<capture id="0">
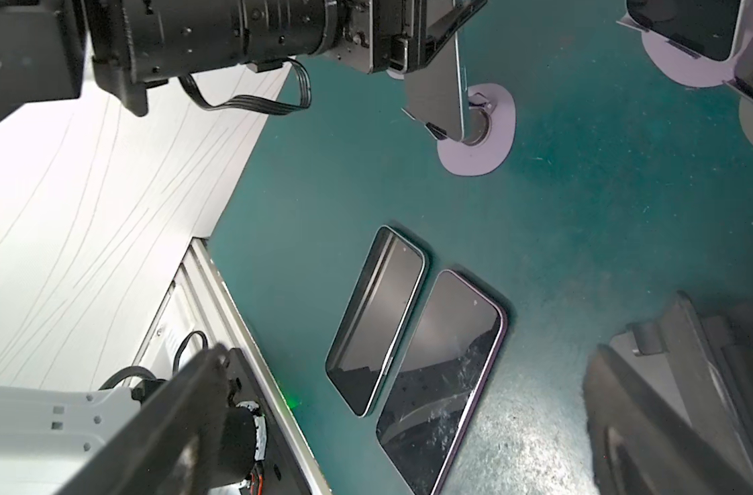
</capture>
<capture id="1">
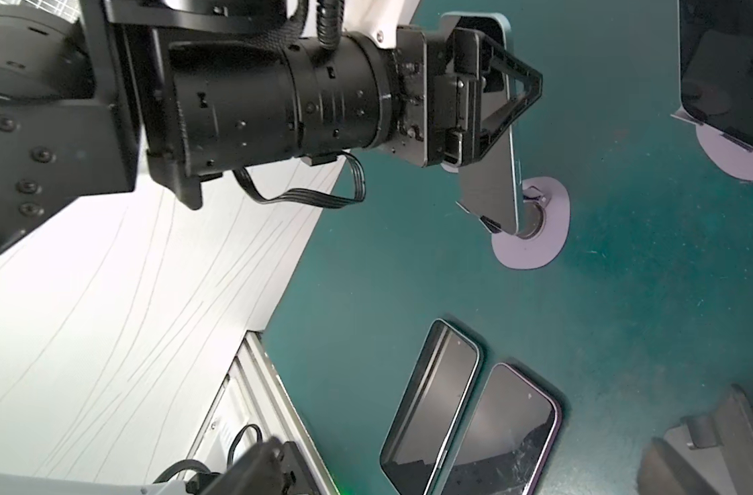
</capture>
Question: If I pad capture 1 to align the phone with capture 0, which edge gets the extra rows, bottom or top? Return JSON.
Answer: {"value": "bottom"}

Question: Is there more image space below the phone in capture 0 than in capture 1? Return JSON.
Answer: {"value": "yes"}

